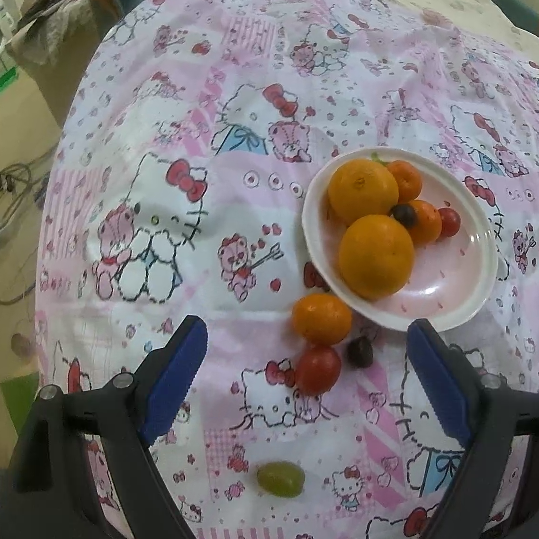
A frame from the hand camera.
In reality, the tangerine at pixel 376,250 is 58 mm wide.
Of the tangerine at pixel 376,250 and the white plate at pixel 450,284, the one nearer the lens is the tangerine.
From the viewpoint of this photo, the red tomato at pixel 318,370 is 188 mm away.
